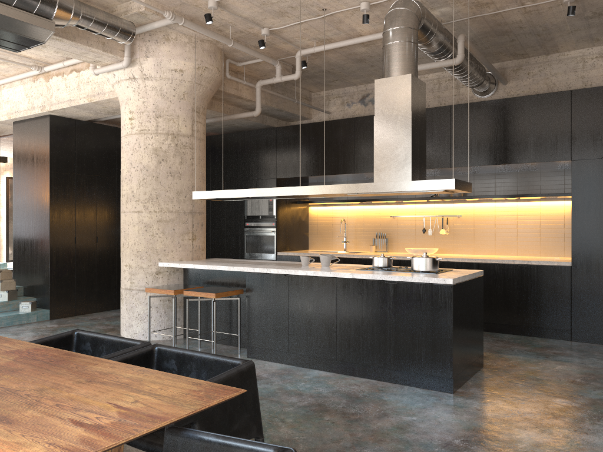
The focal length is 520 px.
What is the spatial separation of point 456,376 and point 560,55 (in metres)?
5.17

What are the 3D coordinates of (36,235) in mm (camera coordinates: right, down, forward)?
(-3969, 146, 7831)

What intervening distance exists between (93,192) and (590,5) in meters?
7.18

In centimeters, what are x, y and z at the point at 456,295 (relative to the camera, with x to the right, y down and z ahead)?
(130, 58, 438)

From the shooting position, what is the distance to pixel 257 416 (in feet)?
8.26

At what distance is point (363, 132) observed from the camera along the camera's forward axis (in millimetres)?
7772

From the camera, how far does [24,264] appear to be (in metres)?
8.01

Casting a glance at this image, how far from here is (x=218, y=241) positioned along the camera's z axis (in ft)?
30.6

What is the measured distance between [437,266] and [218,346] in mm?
2684

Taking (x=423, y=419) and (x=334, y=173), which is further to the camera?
(x=334, y=173)

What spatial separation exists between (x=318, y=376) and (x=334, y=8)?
393 cm

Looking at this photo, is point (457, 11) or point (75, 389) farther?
point (457, 11)

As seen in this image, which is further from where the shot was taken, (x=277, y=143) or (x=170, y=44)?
(x=277, y=143)

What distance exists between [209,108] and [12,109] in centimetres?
300

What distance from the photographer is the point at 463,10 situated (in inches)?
230

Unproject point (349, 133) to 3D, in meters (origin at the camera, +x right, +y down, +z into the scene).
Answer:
(0.73, -1.39, 7.90)

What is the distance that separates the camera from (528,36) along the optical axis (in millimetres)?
6627

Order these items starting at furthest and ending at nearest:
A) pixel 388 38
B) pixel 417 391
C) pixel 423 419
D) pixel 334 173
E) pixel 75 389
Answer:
pixel 334 173 → pixel 388 38 → pixel 417 391 → pixel 423 419 → pixel 75 389

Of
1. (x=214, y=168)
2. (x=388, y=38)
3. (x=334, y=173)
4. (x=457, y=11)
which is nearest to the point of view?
(x=388, y=38)

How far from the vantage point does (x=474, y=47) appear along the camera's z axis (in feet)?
20.1

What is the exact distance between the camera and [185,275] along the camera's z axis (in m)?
6.41

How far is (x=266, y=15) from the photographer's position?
235 inches

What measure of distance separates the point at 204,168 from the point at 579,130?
463 centimetres
